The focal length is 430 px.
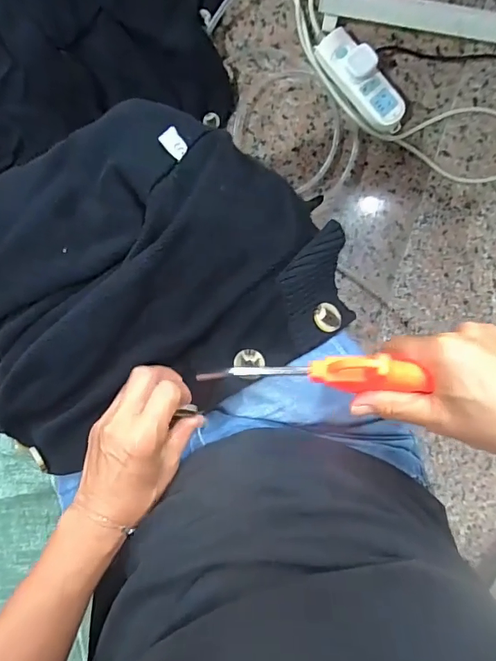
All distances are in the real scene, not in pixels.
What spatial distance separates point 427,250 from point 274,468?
0.535 metres

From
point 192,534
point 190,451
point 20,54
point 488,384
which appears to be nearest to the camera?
point 488,384

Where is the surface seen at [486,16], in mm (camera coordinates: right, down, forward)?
(340, -448, 619)

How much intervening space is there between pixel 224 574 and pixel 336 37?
2.356 feet

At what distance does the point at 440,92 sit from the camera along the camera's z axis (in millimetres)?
683

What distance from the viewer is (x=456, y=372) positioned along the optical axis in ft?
0.854

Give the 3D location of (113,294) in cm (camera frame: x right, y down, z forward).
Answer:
(-10.1, -2.7, 32.4)

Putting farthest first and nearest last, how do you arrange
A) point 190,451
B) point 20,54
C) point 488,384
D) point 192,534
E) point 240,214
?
point 20,54 → point 190,451 → point 240,214 → point 192,534 → point 488,384

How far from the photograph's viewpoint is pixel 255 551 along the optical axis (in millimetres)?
296

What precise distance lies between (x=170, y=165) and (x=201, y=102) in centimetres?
43.0

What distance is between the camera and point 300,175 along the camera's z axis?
0.713 m

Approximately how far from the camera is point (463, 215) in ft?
2.319

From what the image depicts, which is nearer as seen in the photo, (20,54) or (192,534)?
(192,534)

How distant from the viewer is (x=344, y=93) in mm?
666

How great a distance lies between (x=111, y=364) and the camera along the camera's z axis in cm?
35.7

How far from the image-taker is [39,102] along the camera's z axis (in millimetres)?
689

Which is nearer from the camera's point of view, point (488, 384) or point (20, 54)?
point (488, 384)

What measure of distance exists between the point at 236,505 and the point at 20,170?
1.044 feet

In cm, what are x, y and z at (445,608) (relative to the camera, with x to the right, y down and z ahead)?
(9.8, 13.8, 21.5)

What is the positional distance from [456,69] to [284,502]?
2.323 ft

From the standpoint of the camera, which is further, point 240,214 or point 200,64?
point 200,64

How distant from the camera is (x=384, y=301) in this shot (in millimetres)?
733

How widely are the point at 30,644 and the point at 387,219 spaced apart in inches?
27.04
